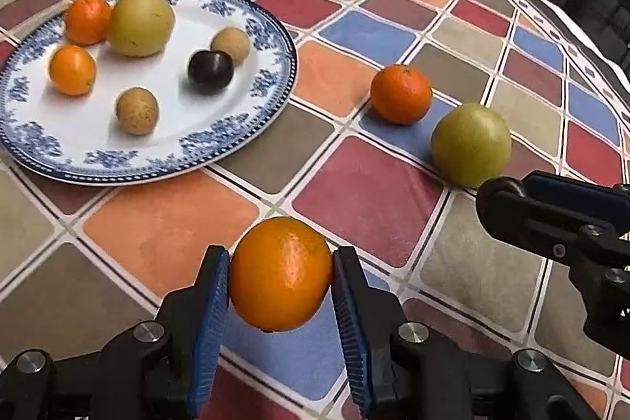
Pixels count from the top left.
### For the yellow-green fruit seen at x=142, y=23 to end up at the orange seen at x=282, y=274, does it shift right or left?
right

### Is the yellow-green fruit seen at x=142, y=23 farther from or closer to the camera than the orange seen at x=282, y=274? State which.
farther

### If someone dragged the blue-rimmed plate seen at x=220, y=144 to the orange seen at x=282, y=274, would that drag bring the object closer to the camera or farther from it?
closer

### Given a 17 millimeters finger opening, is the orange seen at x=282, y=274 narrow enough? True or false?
false

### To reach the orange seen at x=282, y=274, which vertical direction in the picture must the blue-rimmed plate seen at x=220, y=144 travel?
down

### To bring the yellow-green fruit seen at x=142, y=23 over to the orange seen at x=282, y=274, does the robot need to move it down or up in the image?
down

